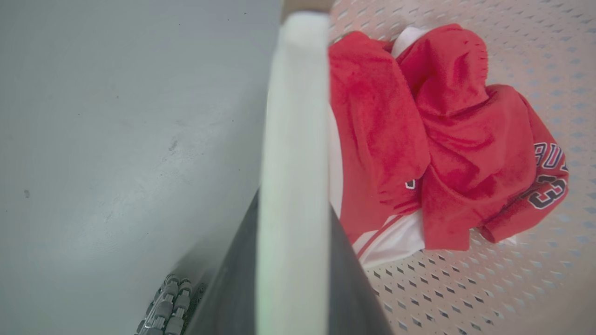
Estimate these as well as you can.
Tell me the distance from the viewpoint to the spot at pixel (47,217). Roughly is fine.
34 centimetres.
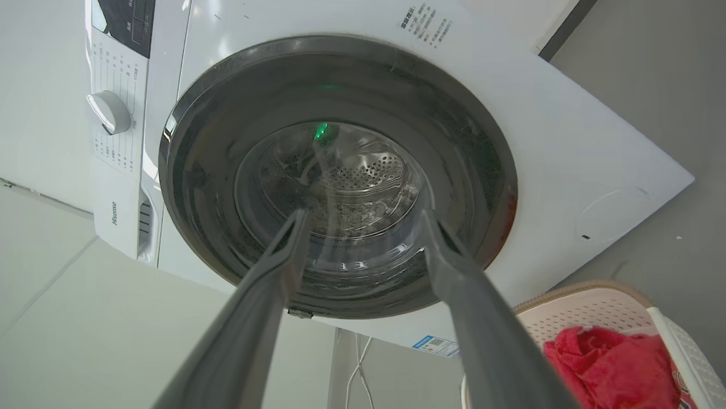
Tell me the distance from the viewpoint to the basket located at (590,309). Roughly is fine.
40 centimetres.
